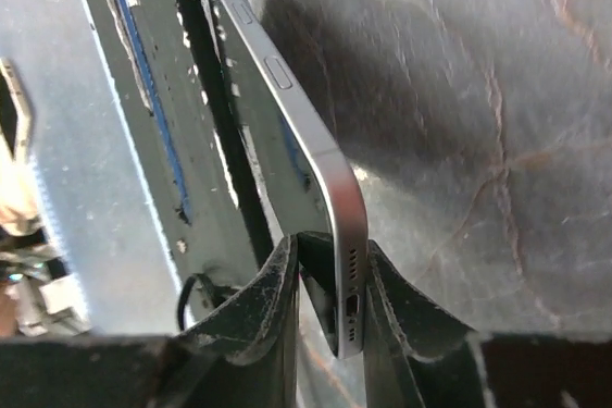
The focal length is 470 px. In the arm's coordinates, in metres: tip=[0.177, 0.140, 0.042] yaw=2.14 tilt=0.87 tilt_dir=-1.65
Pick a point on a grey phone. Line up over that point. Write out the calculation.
Grey phone: pixel (308, 178)
Spot straight below the gripper: (405, 202)
Gap right in the image ≈ 0.014 m, after correcting for the viewing angle (in raw pixels, the point is left of the landing spot)
Gap up in the image ≈ 0.033 m
Image right, in the arm's axes = (cos(yaw), sin(yaw)) = (cos(2.14), sin(2.14)) = (-0.539, 0.842)
Image up, in the arm's axes = (-sin(yaw), cos(yaw)) = (-0.842, -0.539)
Move = gap right * image right + gap up * image up = 0.014 * (-0.539, 0.842) + 0.033 * (-0.842, -0.539) = (-0.035, -0.006) m
Goal = tip + move = (0.177, 0.140) + (-0.035, -0.006) = (0.142, 0.134) m
Distance to move = sqrt((-0.035)^2 + (-0.006)^2) = 0.036 m
Lined up already (within 0.02 m)? 0.036 >= 0.02, so no
